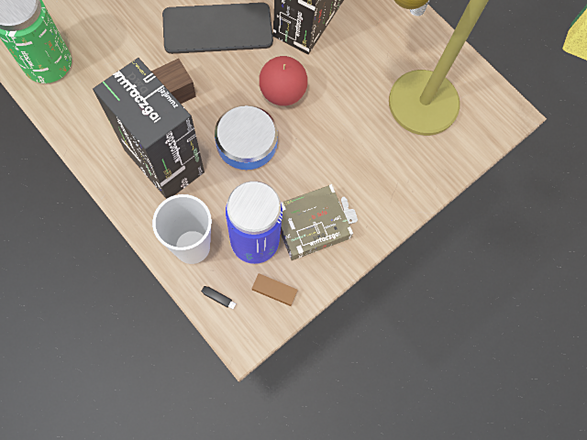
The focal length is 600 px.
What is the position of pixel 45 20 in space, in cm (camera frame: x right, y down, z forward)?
(-31.0, -24.9, 74.8)

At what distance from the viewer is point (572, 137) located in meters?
1.643

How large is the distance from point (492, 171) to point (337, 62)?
864mm

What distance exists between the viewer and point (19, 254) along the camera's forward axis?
1462mm

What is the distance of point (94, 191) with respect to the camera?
80.1 cm

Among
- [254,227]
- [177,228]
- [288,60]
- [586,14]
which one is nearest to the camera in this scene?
[586,14]

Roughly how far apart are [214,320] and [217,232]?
116 millimetres

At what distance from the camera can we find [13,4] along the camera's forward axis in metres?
0.723

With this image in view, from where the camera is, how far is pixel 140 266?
4.822ft

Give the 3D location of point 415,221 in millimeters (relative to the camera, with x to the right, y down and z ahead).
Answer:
(165, 2, 813)

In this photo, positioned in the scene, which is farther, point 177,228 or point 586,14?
point 177,228

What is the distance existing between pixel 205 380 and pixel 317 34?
0.868 metres

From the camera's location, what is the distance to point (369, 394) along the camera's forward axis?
1408mm

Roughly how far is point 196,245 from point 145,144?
12.4 centimetres

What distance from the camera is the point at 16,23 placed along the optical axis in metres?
0.717

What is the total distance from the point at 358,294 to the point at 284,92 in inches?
30.76

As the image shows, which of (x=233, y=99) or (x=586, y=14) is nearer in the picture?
(x=586, y=14)

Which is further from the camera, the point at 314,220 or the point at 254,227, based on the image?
the point at 314,220

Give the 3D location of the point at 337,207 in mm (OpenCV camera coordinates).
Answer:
(57, -16, 783)

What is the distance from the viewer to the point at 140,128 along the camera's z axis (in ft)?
2.131

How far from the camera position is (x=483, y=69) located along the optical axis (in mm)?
891

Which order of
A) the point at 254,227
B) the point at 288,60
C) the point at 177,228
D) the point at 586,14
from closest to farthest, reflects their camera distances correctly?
1. the point at 586,14
2. the point at 254,227
3. the point at 177,228
4. the point at 288,60

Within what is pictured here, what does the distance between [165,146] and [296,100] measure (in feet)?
0.752
